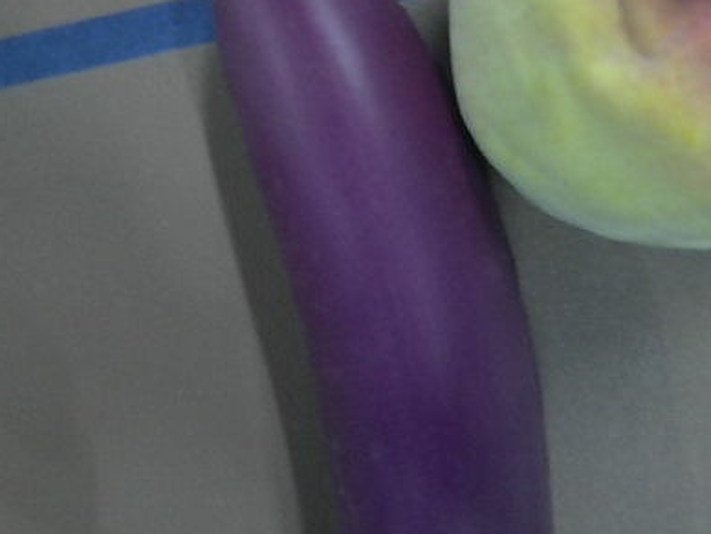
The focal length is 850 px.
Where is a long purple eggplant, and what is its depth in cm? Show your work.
Pixel: (369, 173)
Edge pixels: (292, 283), (502, 233)
Size in pixels = sqrt((502 - 292)^2 + (283 - 233)^2) = 216 px
Real size ≈ 3.8 cm
Depth = focal length * real size / size in pixels = 850 * 3.8 / 216 = 15.0 cm
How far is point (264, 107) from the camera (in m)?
0.147
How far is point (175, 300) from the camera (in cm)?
17.7
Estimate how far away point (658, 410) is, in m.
0.181
